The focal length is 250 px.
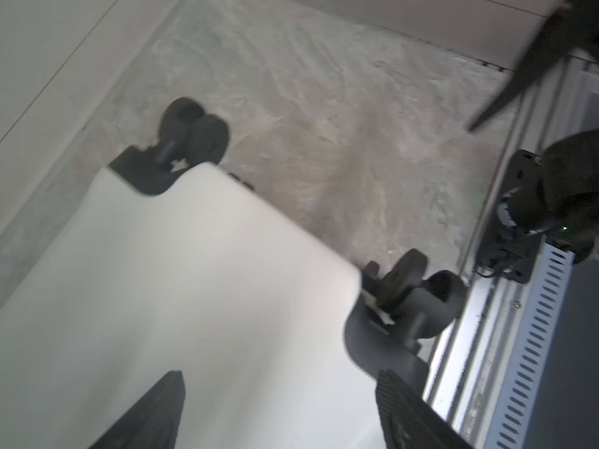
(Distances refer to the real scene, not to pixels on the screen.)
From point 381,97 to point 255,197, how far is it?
1.288 feet

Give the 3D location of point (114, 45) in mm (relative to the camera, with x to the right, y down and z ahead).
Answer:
(-372, -337, 490)

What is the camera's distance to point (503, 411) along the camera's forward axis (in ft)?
1.135

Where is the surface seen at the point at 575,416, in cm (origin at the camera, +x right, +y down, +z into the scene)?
(36.0, 23.5, 34.4)

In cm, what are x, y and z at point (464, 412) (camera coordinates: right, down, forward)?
(22.1, 23.8, 34.5)

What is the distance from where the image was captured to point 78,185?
431 millimetres

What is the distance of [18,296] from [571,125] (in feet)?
2.483

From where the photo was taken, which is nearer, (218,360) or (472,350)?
(218,360)

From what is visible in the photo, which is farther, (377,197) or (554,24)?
(377,197)

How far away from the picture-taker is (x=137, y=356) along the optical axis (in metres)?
0.166

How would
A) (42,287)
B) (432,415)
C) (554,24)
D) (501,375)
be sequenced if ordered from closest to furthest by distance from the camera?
1. (432,415)
2. (554,24)
3. (42,287)
4. (501,375)

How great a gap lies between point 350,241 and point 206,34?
49.3cm

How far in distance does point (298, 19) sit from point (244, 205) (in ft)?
1.679

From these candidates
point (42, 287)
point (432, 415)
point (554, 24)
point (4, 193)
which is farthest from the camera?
point (4, 193)

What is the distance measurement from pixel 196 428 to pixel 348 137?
0.429 metres

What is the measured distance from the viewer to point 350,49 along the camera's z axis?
0.508 m

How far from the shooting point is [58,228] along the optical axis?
0.409 metres

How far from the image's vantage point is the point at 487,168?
441 millimetres

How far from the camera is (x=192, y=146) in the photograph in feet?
0.726

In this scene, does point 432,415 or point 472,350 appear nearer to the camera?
point 432,415

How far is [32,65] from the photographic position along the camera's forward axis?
0.399 metres

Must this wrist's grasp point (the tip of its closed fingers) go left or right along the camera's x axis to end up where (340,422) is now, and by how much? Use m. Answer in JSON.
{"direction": "right", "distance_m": 0.031}

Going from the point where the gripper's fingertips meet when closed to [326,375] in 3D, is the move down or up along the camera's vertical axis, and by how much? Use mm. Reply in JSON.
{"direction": "down", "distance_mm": 39}

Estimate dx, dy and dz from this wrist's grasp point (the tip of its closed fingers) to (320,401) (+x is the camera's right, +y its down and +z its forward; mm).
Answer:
(18, 52, 63)

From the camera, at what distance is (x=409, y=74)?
492mm

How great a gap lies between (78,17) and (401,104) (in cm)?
59.1

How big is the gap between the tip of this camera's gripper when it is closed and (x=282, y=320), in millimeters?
78
